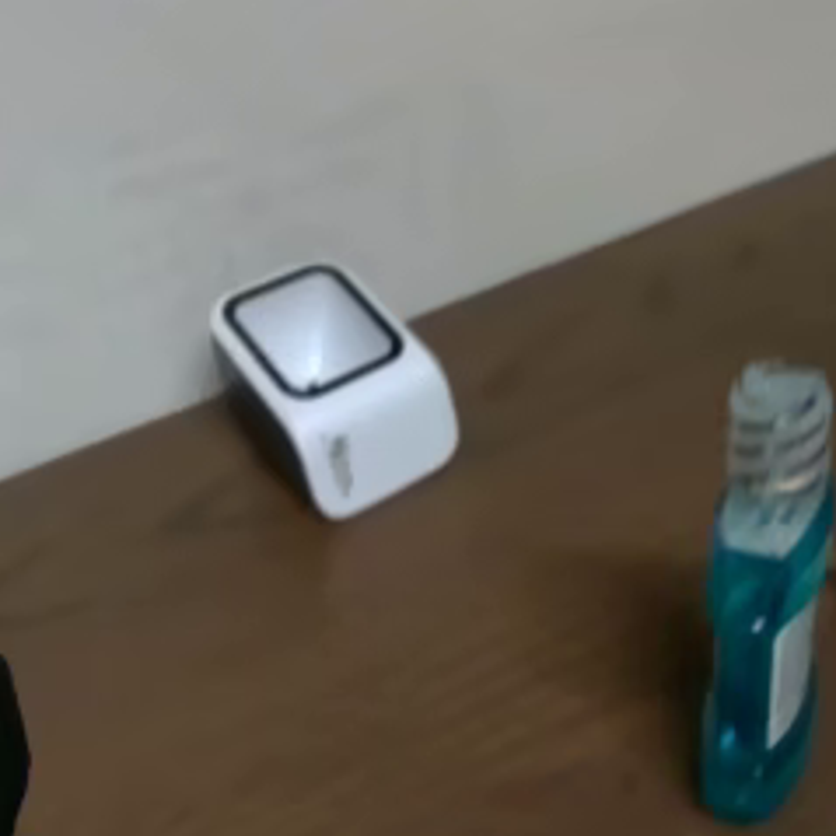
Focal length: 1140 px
Where would you grab the teal mouthwash bottle @ (x=774, y=508), its left or right side, to pull it in toward the middle of the image?
(A) left
(B) right
A
Is the teal mouthwash bottle @ (x=774, y=508) closer to the image's left edge than to its right edge?
(A) yes
(B) no
B
